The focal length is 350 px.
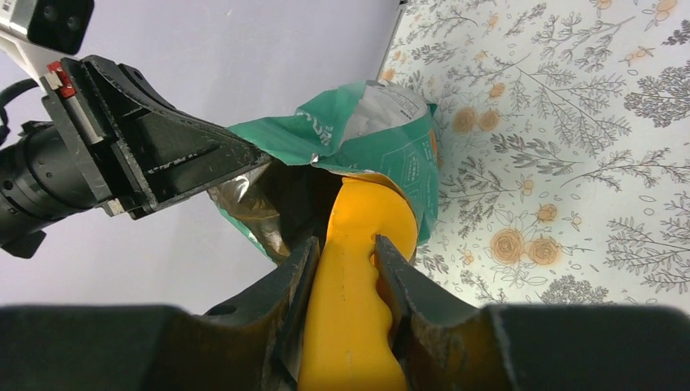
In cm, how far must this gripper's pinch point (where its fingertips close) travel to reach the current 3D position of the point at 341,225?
2.1

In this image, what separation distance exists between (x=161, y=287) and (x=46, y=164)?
1.824 feet

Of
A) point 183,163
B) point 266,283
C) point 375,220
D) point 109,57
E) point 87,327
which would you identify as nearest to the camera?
point 87,327

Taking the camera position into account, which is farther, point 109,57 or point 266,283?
point 109,57

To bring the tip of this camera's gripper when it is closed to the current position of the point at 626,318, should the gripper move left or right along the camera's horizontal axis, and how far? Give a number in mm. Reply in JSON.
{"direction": "right", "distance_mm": 27}

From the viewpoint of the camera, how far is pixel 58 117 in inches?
7.87

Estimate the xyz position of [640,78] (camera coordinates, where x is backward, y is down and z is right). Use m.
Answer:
(-0.317, -0.110, 0.266)

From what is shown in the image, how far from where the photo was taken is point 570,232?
339 millimetres

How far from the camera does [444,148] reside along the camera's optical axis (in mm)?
497

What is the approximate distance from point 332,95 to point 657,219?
286 millimetres

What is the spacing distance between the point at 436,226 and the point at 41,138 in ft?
1.362

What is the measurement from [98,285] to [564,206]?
2.470 feet

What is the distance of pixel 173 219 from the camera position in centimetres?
66.8

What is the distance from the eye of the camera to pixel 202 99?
2.044 feet

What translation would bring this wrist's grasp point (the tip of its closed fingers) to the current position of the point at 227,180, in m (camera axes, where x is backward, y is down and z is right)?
(-0.087, -0.031, -0.081)

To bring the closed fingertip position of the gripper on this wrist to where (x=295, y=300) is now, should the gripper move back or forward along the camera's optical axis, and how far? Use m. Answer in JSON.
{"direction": "back", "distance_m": 0.063}

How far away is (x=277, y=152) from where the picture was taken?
0.218 m

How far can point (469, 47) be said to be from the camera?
0.498 meters

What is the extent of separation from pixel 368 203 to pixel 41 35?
8.59 inches

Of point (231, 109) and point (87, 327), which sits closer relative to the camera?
point (87, 327)

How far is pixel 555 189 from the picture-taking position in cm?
35.9

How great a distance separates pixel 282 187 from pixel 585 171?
0.291 meters

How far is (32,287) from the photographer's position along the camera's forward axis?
0.594 metres

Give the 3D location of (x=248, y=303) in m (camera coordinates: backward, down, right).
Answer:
(-0.078, 0.023, -0.022)

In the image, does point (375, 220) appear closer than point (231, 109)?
Yes

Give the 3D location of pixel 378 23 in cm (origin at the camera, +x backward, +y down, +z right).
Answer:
(-73.0, -36.7, 6.3)

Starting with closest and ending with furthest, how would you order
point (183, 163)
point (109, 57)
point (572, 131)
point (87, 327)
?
point (87, 327), point (183, 163), point (572, 131), point (109, 57)
